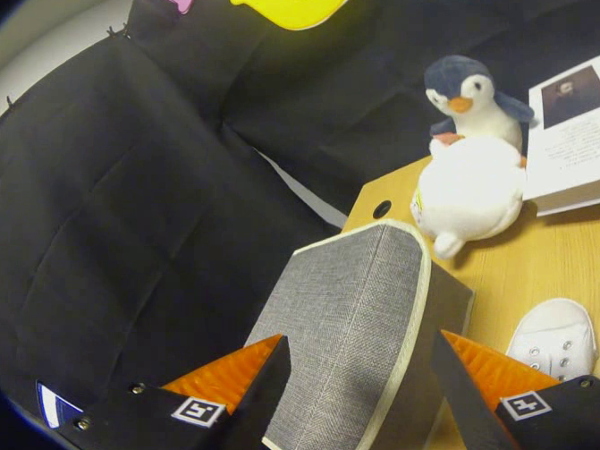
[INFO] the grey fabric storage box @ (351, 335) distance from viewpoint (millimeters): 202
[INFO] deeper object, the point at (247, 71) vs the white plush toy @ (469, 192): point at (247, 71)
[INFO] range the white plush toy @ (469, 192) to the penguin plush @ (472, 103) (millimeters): 150
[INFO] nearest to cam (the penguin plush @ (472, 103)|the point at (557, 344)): point at (557, 344)
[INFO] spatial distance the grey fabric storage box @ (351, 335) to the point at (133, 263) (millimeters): 885
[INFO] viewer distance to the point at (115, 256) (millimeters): 829
